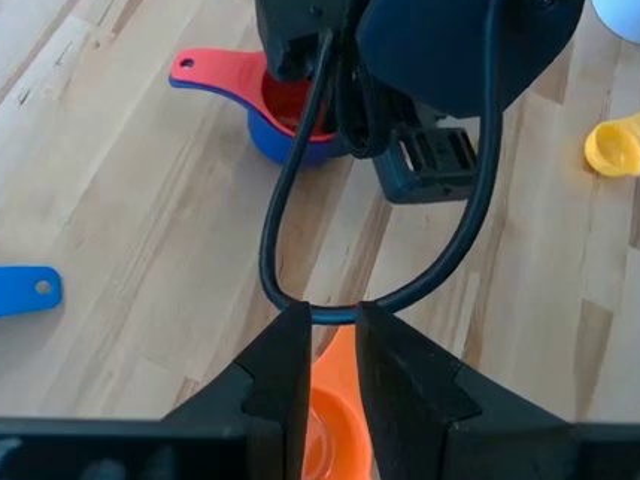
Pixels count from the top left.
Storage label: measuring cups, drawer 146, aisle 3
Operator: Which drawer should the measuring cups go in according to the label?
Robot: The measuring cups should go in drawer 146.
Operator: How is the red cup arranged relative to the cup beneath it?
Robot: Nested inside it
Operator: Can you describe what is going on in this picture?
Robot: A dark gripper with a looping black cable is seen from above a light wooden surface. Colourful plastic scoops or measuring cups are spread around, including red, blue, orange and yellow pieces. The orange one lies near the gripper's fingers.
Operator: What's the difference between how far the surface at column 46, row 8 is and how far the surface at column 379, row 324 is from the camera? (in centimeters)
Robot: 29.0 cm
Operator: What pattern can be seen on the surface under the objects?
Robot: It has a wood grain of pale strips with darker brown streaks.
